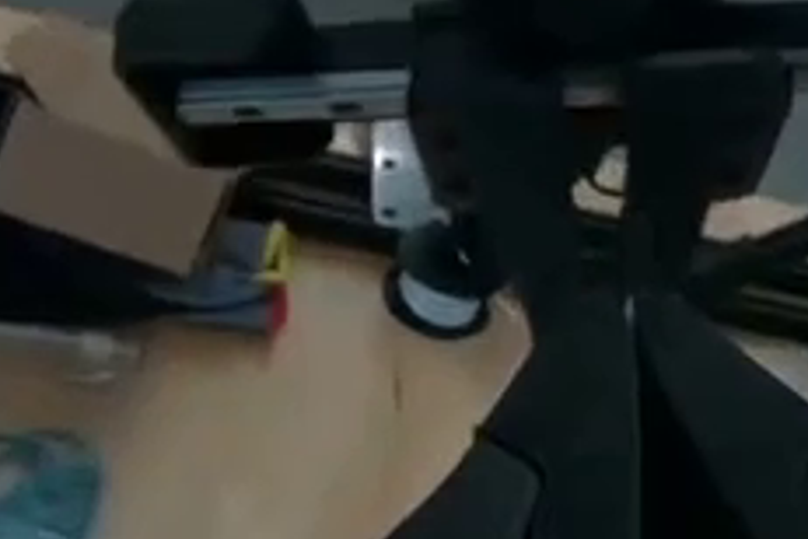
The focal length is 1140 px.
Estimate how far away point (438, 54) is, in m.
0.214
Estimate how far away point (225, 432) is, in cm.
54.8
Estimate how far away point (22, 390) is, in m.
0.524
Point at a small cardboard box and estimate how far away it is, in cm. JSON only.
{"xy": [92, 180], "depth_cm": 51.4}
